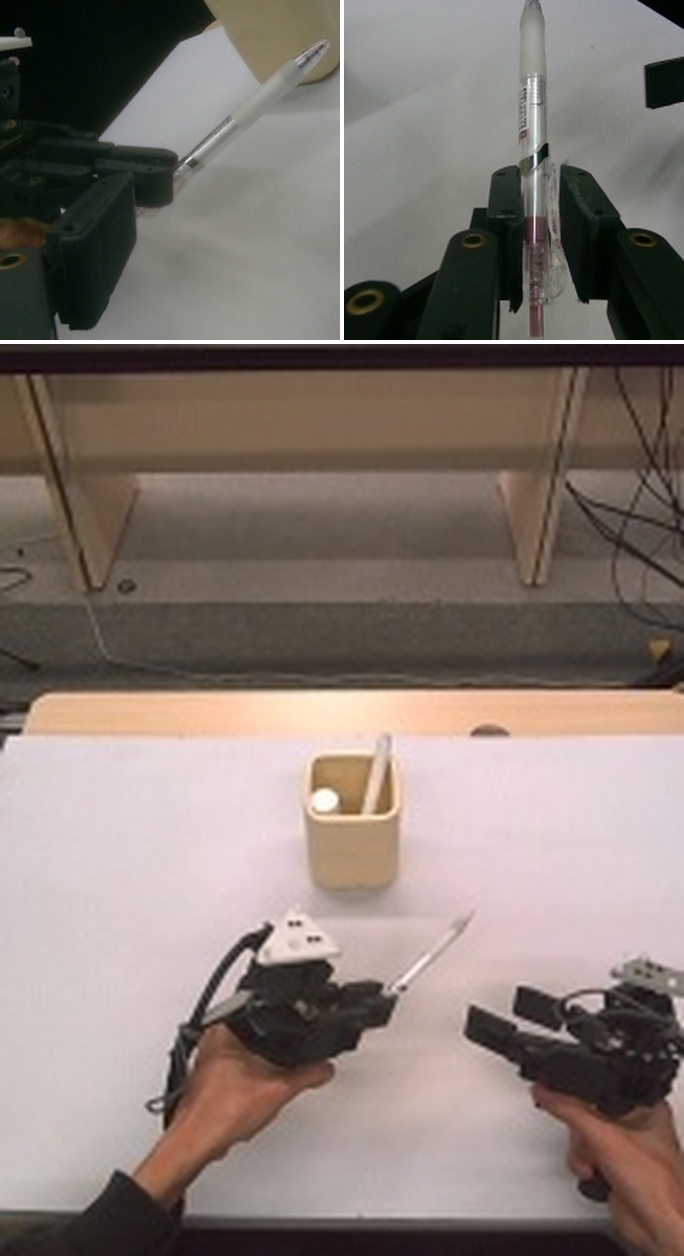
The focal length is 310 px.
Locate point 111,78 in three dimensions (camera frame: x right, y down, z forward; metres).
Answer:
(-0.246, -0.392, 1.362)

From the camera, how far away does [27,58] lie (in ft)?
3.936

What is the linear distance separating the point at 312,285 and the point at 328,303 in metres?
0.012

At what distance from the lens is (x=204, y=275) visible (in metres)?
0.203

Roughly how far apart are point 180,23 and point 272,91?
1.480 m

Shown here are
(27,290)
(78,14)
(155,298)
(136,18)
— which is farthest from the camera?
(136,18)

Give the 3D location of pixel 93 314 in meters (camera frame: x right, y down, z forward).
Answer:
(-0.017, 0.033, 0.073)

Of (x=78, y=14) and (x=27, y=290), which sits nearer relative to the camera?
(x=27, y=290)

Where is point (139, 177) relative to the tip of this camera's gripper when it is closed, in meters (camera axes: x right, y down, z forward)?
(-0.039, -0.002, 0.057)

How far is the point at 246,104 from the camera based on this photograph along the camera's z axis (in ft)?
0.510

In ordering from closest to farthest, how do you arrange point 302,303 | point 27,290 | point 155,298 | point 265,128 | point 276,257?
point 27,290 → point 302,303 → point 276,257 → point 155,298 → point 265,128

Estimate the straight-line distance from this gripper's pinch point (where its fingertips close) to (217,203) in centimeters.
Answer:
13.4

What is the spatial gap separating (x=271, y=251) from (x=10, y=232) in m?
0.147

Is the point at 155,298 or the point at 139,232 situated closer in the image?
the point at 155,298

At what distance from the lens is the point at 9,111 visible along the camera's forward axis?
0.209 meters

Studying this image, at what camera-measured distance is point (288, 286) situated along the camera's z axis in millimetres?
158

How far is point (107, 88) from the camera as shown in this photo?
4.452 feet

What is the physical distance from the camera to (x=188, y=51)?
0.564 m

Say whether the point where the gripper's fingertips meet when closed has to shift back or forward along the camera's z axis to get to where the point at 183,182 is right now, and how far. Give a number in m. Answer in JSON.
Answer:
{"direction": "forward", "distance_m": 0.065}

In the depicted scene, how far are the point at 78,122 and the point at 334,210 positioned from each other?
4.124 feet

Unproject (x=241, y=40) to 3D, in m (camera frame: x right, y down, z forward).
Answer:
(0.062, -0.112, 0.259)

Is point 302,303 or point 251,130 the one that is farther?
point 251,130

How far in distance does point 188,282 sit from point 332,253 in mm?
97

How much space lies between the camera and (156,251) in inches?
10.02

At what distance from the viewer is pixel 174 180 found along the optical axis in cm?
17.4

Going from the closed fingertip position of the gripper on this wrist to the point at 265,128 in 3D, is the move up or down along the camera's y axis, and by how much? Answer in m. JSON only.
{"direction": "up", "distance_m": 0.043}

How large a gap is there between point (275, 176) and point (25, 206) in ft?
0.516
